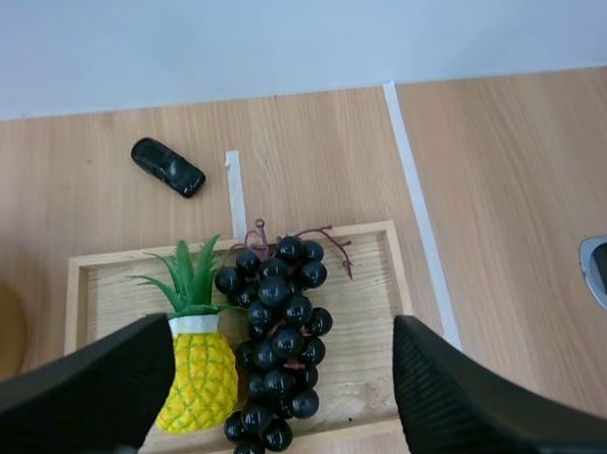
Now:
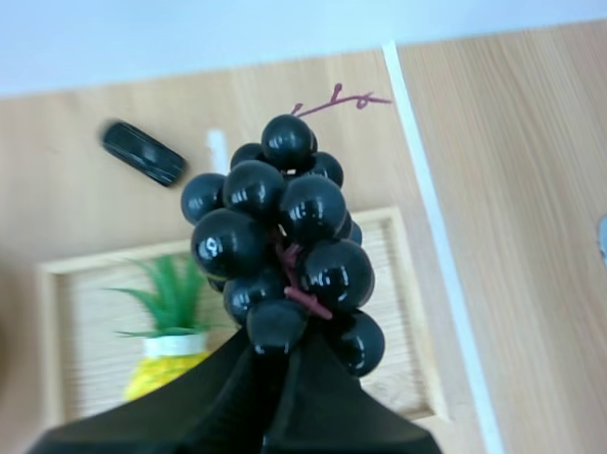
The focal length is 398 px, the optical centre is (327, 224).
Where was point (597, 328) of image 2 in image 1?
[580, 343]
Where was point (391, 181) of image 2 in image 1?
[388, 200]
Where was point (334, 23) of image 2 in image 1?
[340, 63]
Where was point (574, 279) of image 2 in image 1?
[558, 296]
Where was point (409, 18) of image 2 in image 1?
[406, 61]
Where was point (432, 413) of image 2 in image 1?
hidden
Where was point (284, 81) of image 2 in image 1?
[295, 111]
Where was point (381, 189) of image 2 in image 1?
[378, 207]
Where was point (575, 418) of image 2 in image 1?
hidden
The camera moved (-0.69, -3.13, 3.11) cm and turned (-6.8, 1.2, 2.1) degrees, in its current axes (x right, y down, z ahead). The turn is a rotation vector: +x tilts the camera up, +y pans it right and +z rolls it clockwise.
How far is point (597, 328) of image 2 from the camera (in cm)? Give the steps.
In image 1: (580, 343)
Lens distortion: small
With the camera's turn undone = (580, 343) rotated by (6.8, -1.2, -2.1) degrees = (565, 283)
Shift in y = 283 − 328 = -45 px
Pixels from centre = 283 − 224 = 59 px
Depth = (focal length × move down − pixels from centre × move ahead) ÷ shift = (398 × (-3.13) − 59 × 3.11) ÷ (-45) = (-1245.74 − 183.49) ÷ (-45) = -1429.23 ÷ (-45) = 31.8 cm
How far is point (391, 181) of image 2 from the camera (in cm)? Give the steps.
In image 1: (388, 200)
Lens distortion: small
With the camera's turn undone = (388, 200) rotated by (6.8, -1.2, -2.1) degrees = (379, 150)
Shift in y = 150 − 181 = -31 px
Pixels from centre = 150 − 224 = -74 px
Depth = (focal length × move down − pixels from centre × move ahead) ÷ shift = (398 × (-3.13) − (-74) × 3.11) ÷ (-31) = (-1245.74 − (-230.14)) ÷ (-31) = -1015.6 ÷ (-31) = 32.8 cm
